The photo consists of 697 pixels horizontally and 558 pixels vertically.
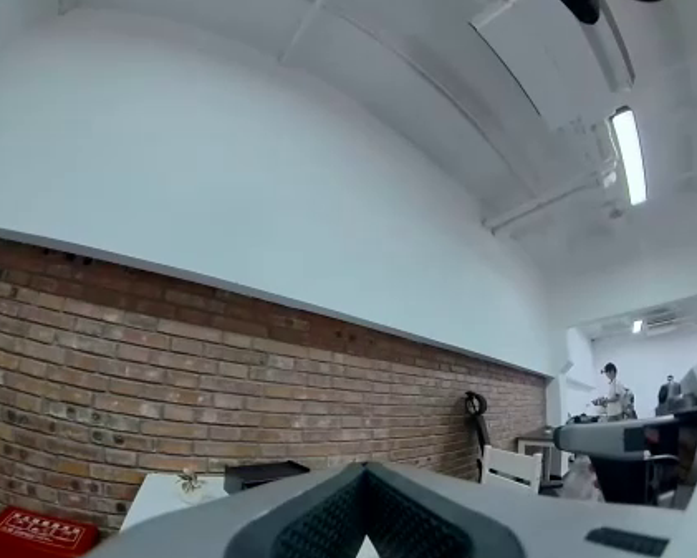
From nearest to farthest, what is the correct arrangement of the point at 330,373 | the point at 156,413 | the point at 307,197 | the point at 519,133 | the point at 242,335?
the point at 156,413 → the point at 242,335 → the point at 330,373 → the point at 307,197 → the point at 519,133

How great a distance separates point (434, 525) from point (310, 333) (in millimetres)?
1058

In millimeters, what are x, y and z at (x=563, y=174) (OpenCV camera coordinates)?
(2259, -1239, 2166)

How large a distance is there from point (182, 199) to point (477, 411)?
1858 millimetres

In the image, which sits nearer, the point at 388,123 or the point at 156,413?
the point at 156,413

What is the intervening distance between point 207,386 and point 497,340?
1957 millimetres

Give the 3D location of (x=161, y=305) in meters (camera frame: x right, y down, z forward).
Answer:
(-0.681, 0.069, 0.795)

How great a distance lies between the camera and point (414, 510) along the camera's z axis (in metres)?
0.058

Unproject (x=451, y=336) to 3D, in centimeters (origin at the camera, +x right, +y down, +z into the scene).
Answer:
(62.1, 33.5, 140.4)

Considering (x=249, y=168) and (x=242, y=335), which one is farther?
(x=249, y=168)

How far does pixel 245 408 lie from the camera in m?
0.808

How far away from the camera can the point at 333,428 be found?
0.951 m

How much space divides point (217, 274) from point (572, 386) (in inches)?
192.21

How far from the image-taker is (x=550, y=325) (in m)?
2.887

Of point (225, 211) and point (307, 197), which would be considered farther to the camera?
point (307, 197)

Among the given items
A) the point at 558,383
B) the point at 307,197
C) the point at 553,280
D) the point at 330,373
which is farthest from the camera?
the point at 553,280

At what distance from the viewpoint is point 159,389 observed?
68.0 centimetres

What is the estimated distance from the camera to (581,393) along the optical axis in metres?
3.295

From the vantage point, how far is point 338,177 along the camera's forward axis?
4.420ft

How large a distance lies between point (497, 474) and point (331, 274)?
126.9 centimetres

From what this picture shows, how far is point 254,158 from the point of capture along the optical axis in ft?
3.579

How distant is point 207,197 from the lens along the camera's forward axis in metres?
0.902

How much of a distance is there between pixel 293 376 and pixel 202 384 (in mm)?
357
